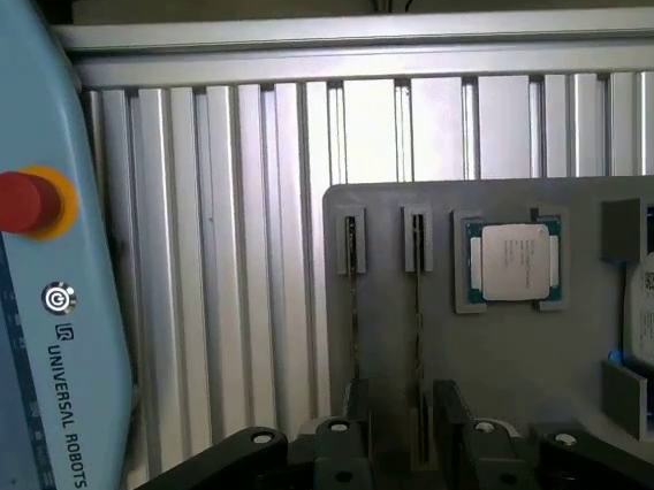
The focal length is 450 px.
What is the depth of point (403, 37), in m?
0.264
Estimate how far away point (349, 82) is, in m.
0.266
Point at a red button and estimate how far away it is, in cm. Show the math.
Position in the image: (29, 198)
Edges: (31, 174), (31, 232)
Size in pixels = 232 - 174 = 58 px
Real size ≈ 2.8 cm
Depth = focal length × real size / size in pixels = 450 × 2.8 / 58 = 21.7 cm
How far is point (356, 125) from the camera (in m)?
0.267
